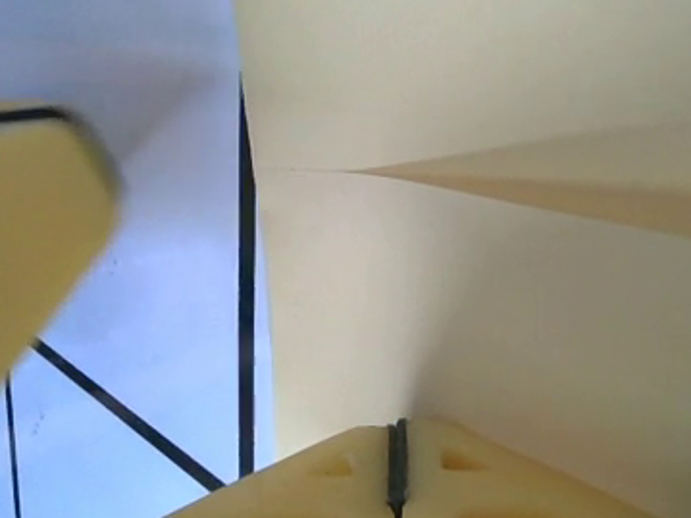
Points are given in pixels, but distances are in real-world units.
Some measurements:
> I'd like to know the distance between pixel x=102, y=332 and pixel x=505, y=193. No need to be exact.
104 mm
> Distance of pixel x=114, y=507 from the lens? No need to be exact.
170 mm
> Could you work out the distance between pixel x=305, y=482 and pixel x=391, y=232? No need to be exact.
31 mm
